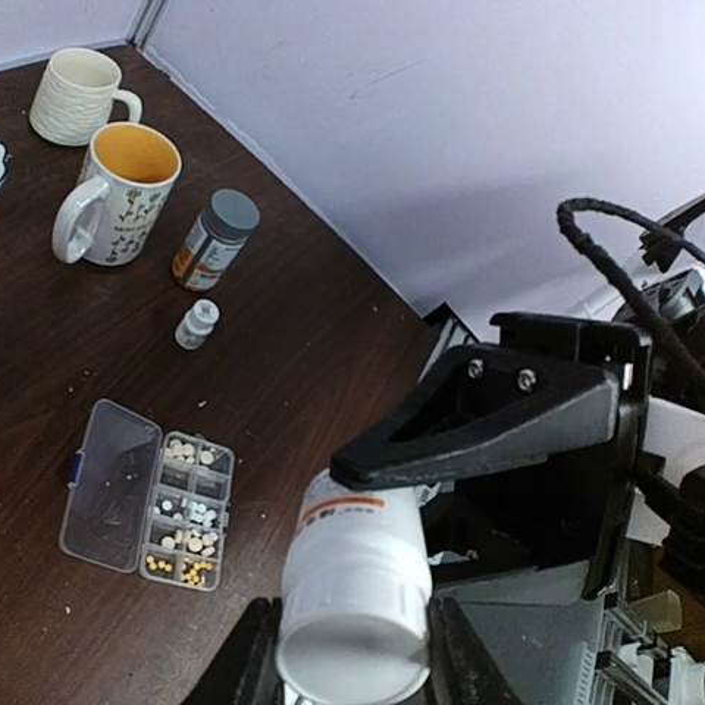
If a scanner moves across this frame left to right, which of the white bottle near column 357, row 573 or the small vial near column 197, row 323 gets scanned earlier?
the small vial

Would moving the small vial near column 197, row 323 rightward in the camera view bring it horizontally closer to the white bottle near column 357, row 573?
yes

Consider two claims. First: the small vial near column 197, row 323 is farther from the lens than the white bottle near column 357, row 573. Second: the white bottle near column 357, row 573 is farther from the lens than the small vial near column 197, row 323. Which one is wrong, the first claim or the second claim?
the second claim

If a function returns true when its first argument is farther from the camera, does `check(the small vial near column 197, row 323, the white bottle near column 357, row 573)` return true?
yes

